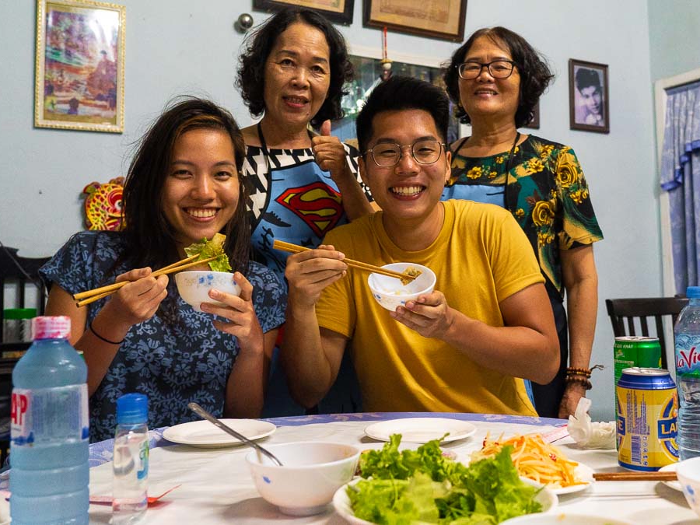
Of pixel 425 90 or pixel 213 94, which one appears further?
pixel 213 94

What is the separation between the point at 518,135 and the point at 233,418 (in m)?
1.47

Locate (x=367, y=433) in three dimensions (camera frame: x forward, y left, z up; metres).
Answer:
(1.23, -0.03, -0.34)

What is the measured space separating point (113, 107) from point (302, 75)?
165 cm

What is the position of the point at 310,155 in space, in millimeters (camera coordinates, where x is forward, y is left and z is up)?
(2154, 138, 374)

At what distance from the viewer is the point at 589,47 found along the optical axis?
4.69 meters

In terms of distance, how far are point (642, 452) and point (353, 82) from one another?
323 cm

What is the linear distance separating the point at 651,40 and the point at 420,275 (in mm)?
4333

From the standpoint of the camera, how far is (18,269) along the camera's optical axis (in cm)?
291

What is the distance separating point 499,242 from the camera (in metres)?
1.78

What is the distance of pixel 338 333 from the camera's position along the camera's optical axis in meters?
1.77

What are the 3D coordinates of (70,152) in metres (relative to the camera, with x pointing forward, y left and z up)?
(3.14, 1.46, 0.57)

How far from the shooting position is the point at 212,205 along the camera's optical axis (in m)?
1.63

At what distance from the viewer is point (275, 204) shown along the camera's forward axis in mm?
2048

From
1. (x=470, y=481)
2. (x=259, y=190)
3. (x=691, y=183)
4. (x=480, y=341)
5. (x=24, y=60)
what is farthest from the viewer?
(x=691, y=183)

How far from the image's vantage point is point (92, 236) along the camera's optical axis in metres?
1.72

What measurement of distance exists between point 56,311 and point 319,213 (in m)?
0.89

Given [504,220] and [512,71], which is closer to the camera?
[504,220]

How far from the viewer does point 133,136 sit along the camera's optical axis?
3332 millimetres

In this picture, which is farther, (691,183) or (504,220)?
(691,183)

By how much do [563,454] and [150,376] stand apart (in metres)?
1.04

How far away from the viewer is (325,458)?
2.86 feet

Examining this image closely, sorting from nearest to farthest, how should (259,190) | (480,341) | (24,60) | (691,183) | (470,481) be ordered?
(470,481)
(480,341)
(259,190)
(24,60)
(691,183)
